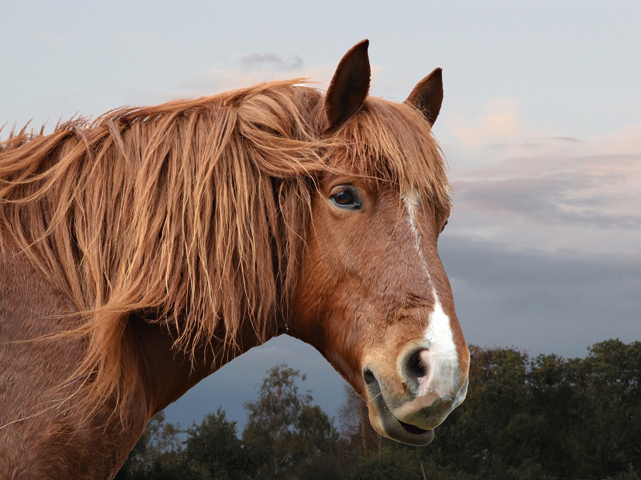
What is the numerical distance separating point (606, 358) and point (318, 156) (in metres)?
45.3

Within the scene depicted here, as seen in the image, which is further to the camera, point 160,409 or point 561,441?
point 561,441

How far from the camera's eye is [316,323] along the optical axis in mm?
3582

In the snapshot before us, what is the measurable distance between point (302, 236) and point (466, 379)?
118 centimetres

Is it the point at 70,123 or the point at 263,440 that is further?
the point at 263,440

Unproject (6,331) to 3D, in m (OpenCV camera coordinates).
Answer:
(-1.58, 0.46, 3.15)

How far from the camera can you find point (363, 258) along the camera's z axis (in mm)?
3340

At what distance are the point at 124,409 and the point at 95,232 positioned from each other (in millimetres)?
961

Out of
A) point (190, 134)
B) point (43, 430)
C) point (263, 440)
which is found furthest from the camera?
point (263, 440)

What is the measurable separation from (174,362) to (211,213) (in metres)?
0.89

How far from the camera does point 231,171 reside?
140 inches

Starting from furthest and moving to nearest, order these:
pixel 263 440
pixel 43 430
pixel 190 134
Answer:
pixel 263 440
pixel 190 134
pixel 43 430

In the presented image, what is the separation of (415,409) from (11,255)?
223 cm

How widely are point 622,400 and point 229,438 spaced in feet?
85.7

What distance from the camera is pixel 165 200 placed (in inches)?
137

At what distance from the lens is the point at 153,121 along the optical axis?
373 centimetres

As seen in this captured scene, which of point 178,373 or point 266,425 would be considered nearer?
point 178,373

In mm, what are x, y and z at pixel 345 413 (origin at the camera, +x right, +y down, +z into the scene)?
(1784, 12217, 44188)

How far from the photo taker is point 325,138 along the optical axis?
3.66 metres

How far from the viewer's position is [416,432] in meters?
3.23

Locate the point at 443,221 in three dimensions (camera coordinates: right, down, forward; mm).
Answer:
(742, -114, 3771)

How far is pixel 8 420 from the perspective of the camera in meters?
3.02

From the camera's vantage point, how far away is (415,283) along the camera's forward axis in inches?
125
